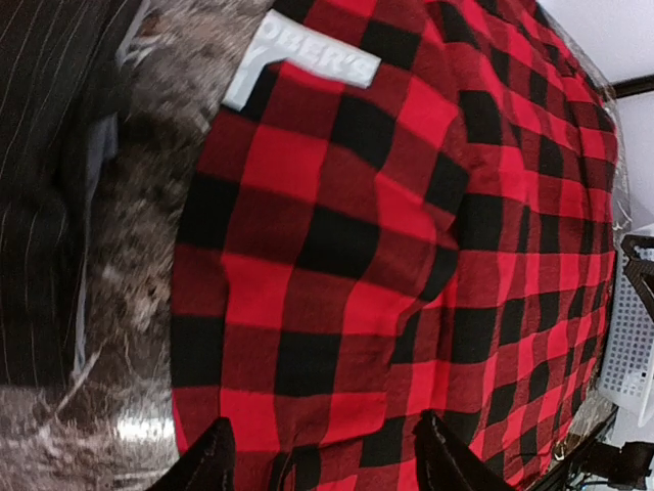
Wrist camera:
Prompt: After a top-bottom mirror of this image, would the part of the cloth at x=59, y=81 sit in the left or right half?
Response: Left.

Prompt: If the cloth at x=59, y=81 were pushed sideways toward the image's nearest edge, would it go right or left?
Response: Left.

